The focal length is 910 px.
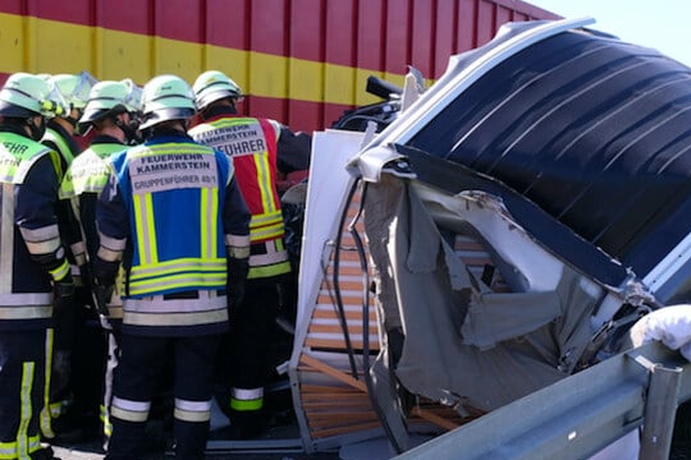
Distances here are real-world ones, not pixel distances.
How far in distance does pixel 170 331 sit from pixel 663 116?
88.1 inches

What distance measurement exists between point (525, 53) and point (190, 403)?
6.77 ft

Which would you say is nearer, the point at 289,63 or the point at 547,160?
the point at 547,160

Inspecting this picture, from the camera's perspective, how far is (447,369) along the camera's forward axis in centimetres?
322

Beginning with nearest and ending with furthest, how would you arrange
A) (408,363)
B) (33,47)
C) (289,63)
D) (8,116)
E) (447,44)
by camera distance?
(408,363)
(8,116)
(33,47)
(289,63)
(447,44)

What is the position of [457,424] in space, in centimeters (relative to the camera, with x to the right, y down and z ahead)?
(45, 79, 366)

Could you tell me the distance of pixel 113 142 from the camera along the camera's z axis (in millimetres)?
4260

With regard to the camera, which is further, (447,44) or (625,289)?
(447,44)

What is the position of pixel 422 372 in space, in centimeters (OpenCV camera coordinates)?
(27, 50, 320)

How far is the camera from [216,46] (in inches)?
244

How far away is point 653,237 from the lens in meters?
3.41

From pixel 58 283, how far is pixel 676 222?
2528mm

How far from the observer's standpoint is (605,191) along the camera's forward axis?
11.6 feet

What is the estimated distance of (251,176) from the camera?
4.38 m

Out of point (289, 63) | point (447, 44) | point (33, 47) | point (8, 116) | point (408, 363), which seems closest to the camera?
point (408, 363)

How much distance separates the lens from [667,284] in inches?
128

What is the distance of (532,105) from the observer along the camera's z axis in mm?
3731

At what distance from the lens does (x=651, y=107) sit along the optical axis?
3896 mm

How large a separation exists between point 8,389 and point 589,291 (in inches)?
92.7

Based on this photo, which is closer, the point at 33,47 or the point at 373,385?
the point at 373,385

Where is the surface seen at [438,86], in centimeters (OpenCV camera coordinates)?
(38, -59, 378)

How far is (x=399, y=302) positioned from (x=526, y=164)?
78cm

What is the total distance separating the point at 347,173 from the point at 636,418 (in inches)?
58.7
